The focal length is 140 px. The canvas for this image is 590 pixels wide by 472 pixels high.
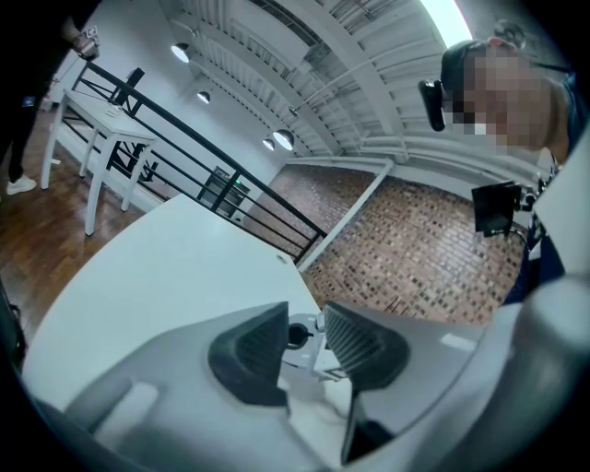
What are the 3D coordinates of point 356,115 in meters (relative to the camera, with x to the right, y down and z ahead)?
(0.949, -1.927, 1.769)

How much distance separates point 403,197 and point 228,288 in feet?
6.536

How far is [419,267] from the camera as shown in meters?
1.057

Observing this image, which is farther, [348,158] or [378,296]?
[348,158]

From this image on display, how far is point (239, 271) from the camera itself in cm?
35.4

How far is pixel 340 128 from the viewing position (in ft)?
7.846

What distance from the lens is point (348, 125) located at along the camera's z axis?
6.986 ft

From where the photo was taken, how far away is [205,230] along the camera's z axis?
0.379 m

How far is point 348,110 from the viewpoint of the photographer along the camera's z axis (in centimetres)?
169.1

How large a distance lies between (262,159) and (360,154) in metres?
3.791

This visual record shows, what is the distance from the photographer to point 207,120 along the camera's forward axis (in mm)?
3496

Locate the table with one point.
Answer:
(166, 276)

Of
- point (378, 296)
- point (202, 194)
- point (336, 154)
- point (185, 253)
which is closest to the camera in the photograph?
point (185, 253)

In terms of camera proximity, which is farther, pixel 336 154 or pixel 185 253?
pixel 336 154

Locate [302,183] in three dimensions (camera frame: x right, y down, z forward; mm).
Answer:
(118, -1285, 3497)

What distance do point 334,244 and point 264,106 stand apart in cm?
424.3

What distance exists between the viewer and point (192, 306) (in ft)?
0.591

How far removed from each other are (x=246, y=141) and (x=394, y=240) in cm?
539.6
